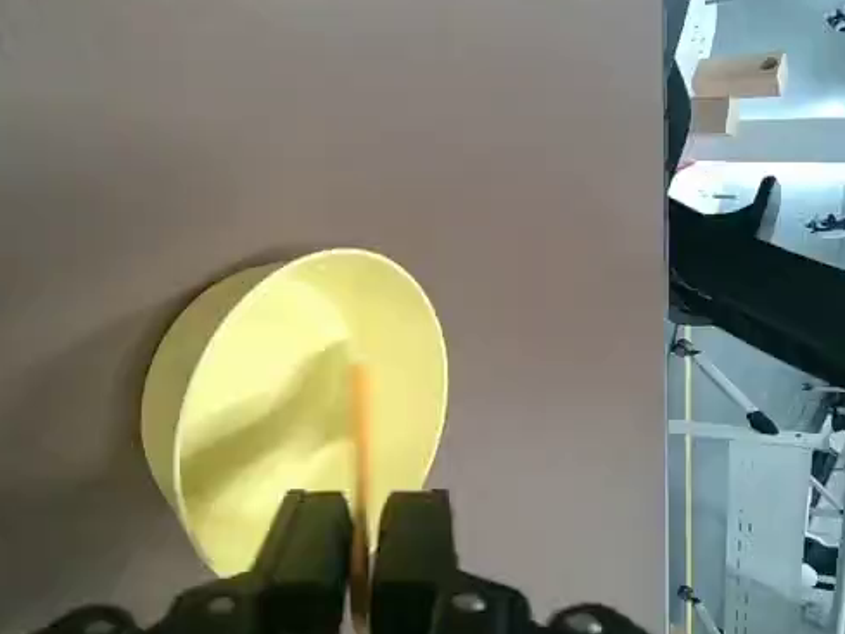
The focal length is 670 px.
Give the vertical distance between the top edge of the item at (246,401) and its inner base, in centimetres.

4.4

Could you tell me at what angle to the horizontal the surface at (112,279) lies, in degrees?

0

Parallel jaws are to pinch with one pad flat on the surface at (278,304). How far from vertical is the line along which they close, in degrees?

7

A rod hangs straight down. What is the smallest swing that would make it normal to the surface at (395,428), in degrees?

66

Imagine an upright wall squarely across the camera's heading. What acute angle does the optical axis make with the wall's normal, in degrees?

40

